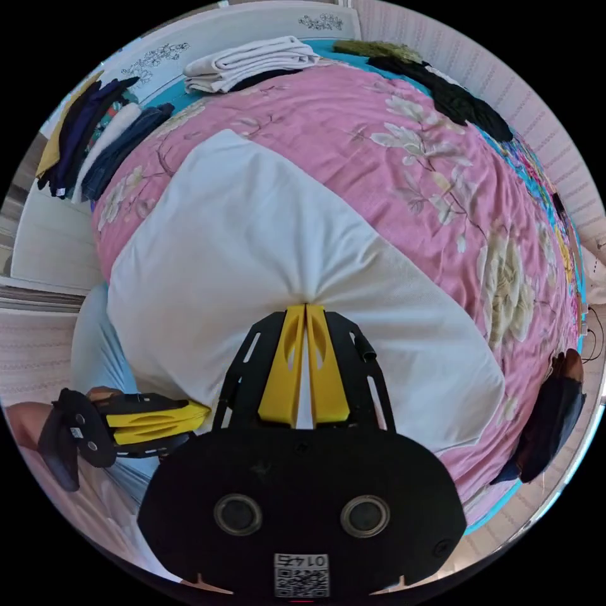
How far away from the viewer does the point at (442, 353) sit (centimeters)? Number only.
15.2
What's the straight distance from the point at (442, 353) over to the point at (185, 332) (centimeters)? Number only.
28.6
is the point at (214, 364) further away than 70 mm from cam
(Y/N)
Y.
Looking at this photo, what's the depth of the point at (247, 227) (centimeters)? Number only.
17.7
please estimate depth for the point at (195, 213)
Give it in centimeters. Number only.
18.1
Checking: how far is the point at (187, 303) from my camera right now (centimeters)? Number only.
17.9
